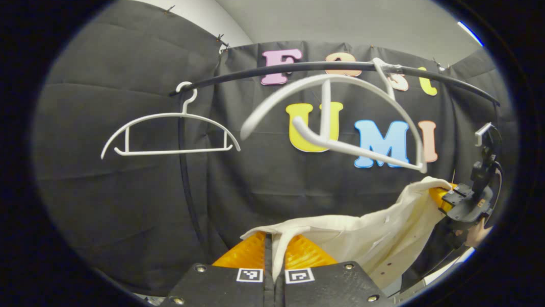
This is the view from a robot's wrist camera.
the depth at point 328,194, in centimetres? About 81.9 cm.
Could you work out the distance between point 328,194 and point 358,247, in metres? approx 0.688 m
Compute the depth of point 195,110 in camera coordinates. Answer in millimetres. Point 195,110 sits about 888 mm away.
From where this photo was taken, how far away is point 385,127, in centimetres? 78.0 cm, roughly.
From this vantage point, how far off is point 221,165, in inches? About 36.6 in from the camera.
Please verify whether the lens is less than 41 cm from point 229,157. no
